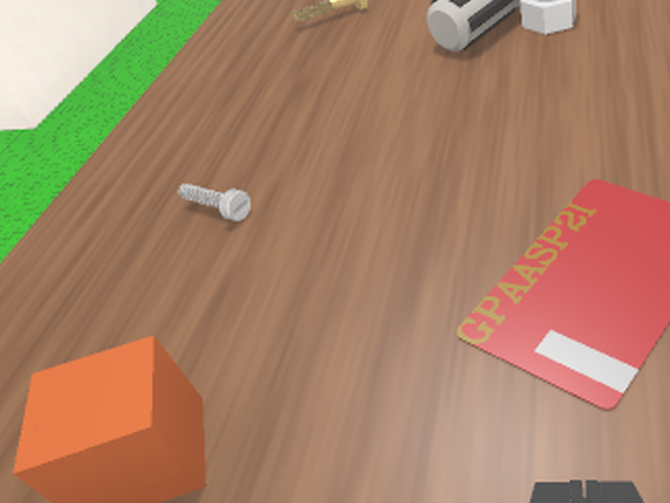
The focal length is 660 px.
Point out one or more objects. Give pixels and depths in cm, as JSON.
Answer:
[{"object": "bolt", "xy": [228, 203], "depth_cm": 26.0}, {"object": "nut", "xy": [547, 13], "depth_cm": 31.1}, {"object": "card", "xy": [595, 291], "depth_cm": 19.2}, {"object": "block", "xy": [113, 433], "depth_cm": 16.9}]

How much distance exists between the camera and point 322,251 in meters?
0.242

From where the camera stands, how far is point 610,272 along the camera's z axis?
19.5 cm

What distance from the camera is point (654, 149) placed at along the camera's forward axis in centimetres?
23.4

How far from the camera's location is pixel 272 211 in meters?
0.267

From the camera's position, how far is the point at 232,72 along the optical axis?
36.2 cm

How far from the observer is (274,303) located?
23.0 centimetres

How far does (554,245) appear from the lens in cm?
21.1
